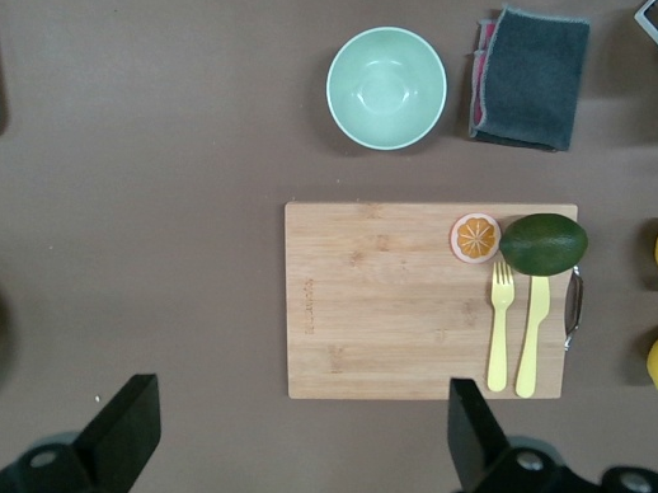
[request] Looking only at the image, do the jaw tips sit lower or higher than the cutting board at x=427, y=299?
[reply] Lower.
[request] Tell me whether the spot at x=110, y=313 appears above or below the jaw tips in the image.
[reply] Above.
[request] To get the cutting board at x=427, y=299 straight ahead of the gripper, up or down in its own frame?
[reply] Down.
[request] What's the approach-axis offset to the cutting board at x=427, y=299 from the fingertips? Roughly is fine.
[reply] Approx. 40 centimeters.
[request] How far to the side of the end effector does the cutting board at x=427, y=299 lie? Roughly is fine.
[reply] Right by 12 centimeters.
